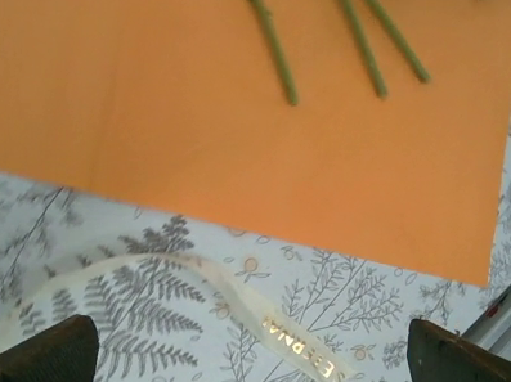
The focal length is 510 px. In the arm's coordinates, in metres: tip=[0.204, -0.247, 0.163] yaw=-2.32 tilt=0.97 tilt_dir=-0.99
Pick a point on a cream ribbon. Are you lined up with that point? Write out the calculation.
Cream ribbon: at (255, 311)
Where the gripper would land if it went straight down: (165, 312)
Error right in the picture ≈ 0.056 m
Error up in the picture ≈ 0.000 m
Picture right, in the arm's axes = (cos(yaw), sin(yaw)) = (cos(-2.32), sin(-2.32)) = (-0.681, -0.732)
Picture up, in the arm's axes = (-sin(yaw), cos(yaw)) = (0.732, -0.681)
Move = error right × picture right + error up × picture up = 0.056 × (-0.681, -0.732) + 0.000 × (0.732, -0.681) = (-0.038, -0.041) m
New position = tip + move = (0.204, -0.247) + (-0.038, -0.041) = (0.166, -0.288) m
Length of the move = √((-0.038)² + (-0.041)²) = 0.056 m
Lined up (within 0.02 m)? 0.056 ≥ 0.02, so no
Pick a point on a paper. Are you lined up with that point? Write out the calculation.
Paper: at (112, 76)
Where the gripper would land if it went straight down: (165, 312)
Error right in the picture ≈ -0.033 m
Error up in the picture ≈ 0.135 m
Picture right, in the arm's axes = (cos(yaw), sin(yaw)) = (cos(-2.32), sin(-2.32)) = (-0.681, -0.732)
Picture up, in the arm's axes = (-sin(yaw), cos(yaw)) = (0.732, -0.681)
Move = error right × picture right + error up × picture up = -0.033 × (-0.681, -0.732) + 0.135 × (0.732, -0.681) = (0.121, -0.068) m
New position = tip + move = (0.204, -0.247) + (0.121, -0.068) = (0.325, -0.315) m
Length of the move = √(0.121² + (-0.068)²) = 0.139 m
Lined up (within 0.02 m)? 0.139 ≥ 0.02, so no
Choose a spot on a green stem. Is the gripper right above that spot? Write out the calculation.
Green stem: at (358, 31)
Where the gripper would land if it went straight down: (165, 312)
Error right in the picture ≈ 0.124 m
Error up in the picture ≈ 0.185 m
Picture right, in the arm's axes = (cos(yaw), sin(yaw)) = (cos(-2.32), sin(-2.32)) = (-0.681, -0.732)
Picture up, in the arm's axes = (-sin(yaw), cos(yaw)) = (0.732, -0.681)
Move = error right × picture right + error up × picture up = 0.124 × (-0.681, -0.732) + 0.185 × (0.732, -0.681) = (0.051, -0.217) m
New position = tip + move = (0.204, -0.247) + (0.051, -0.217) = (0.255, -0.464) m
Length of the move = √(0.051² + (-0.217)²) = 0.223 m
Lined up (within 0.02 m)? 0.223 ≥ 0.02, so no
